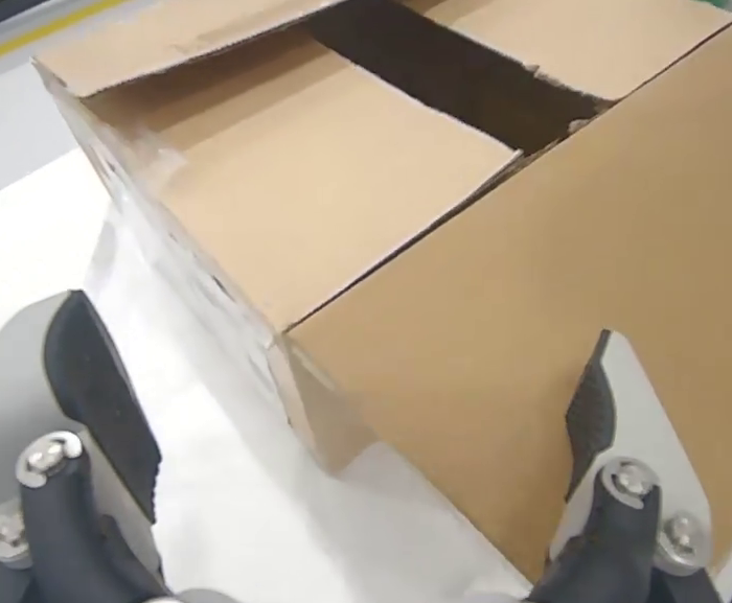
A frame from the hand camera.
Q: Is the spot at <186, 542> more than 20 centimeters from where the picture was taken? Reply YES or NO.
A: YES.
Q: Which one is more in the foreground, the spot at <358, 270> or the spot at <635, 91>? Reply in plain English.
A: The spot at <358, 270> is nearer.
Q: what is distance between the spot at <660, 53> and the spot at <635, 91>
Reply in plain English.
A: Roughly 3.8 centimeters.
